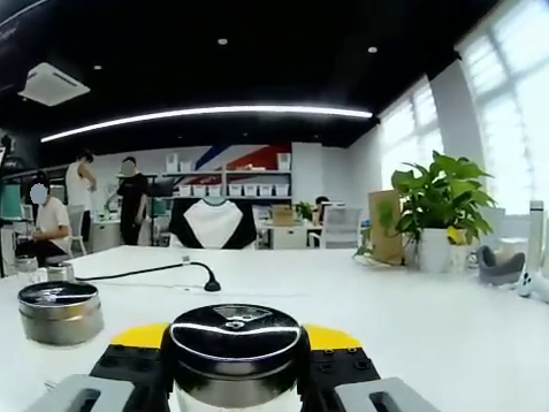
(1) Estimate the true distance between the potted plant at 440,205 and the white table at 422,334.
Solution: 0.41 meters
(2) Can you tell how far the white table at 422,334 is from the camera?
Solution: 0.26 meters
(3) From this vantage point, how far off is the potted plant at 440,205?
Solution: 0.55 meters
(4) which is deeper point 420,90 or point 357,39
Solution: point 420,90
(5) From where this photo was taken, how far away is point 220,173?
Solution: 4.87 meters
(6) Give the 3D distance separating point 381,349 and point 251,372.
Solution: 0.26 meters
